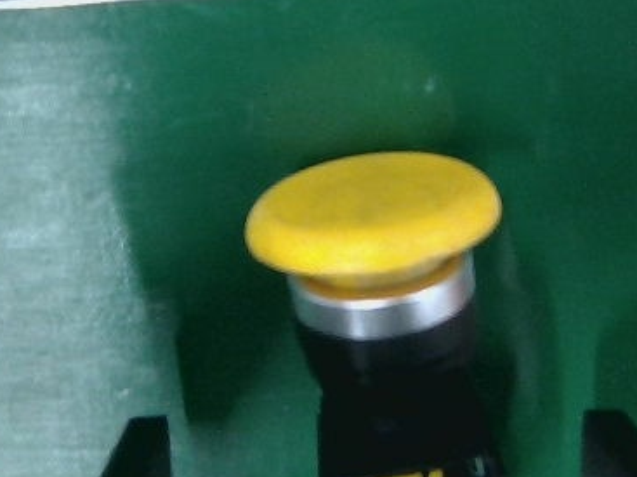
<question>Does the yellow-capped button near (353,221) measure less than 1 centimetre from side to side?</question>
<answer>no</answer>
<question>How big is the yellow-capped button near (353,221) along its longest side? Roughly is fine. Write numbers in words.</question>
<answer>four centimetres</answer>
<question>What's the camera's distance to the yellow-capped button near (353,221)? Roughly is fine. Write numbers in words.</question>
<answer>thirteen centimetres</answer>
